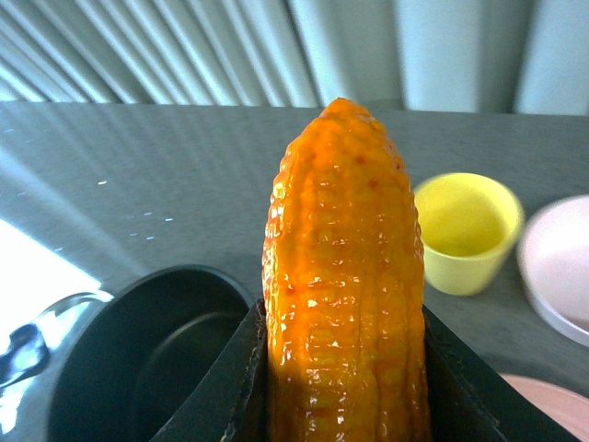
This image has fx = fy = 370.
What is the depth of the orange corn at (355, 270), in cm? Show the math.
Actual size ≈ 3.6 cm
Opposite edges: (262, 275), (423, 268)
Size in the image = √((423 − 262)² + (275 − 268)²) = 161 px
Distance from the camera = focal length × actual size ÷ size in the image = 370 × 3.6 ÷ 161 = 8.3 cm
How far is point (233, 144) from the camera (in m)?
0.522
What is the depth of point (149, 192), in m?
0.520
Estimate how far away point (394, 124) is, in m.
0.446
